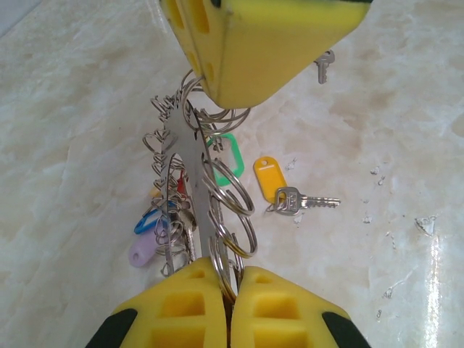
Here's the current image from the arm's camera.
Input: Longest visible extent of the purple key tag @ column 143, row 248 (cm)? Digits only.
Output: 3.2
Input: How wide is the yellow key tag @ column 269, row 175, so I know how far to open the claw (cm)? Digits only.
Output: 2.1
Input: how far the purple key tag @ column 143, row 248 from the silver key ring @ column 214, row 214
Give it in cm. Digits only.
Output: 16.3
